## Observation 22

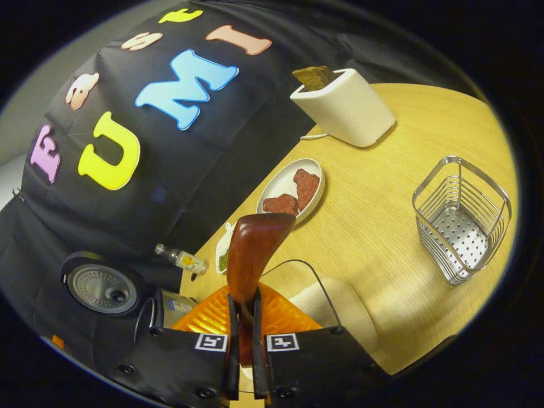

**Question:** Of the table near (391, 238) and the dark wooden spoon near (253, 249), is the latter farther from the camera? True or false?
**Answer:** false

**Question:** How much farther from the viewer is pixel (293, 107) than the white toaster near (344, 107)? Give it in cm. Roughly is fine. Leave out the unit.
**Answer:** 44

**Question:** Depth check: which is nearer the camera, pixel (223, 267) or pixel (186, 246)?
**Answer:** pixel (223, 267)

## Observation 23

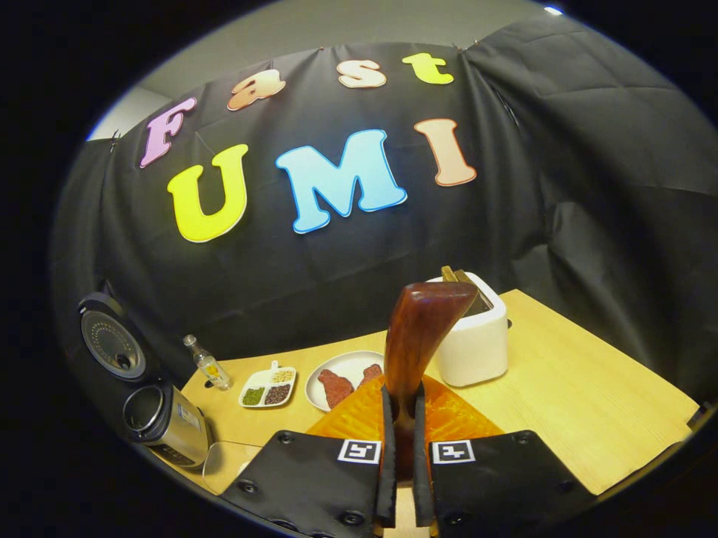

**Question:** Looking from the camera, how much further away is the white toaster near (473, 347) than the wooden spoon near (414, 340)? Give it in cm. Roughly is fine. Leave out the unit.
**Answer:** 23

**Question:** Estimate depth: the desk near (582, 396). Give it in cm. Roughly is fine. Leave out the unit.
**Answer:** 19

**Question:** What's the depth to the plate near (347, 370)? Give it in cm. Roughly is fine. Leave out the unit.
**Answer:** 49

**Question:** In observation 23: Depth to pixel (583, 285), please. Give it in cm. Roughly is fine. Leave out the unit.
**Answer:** 54

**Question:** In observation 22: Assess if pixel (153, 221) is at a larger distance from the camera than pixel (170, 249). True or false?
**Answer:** true

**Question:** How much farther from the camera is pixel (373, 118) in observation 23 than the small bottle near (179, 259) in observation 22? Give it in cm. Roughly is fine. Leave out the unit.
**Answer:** 19

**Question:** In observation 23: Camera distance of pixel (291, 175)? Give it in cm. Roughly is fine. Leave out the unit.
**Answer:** 70

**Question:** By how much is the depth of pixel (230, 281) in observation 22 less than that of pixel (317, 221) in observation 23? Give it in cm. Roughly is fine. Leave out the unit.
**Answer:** 65

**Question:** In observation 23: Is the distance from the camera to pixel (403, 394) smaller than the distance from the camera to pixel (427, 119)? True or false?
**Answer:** true

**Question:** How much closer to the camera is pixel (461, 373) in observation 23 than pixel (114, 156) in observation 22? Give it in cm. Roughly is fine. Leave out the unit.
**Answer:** 20

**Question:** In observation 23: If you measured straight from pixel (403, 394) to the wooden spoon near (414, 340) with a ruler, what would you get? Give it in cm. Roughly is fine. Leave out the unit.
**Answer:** 4

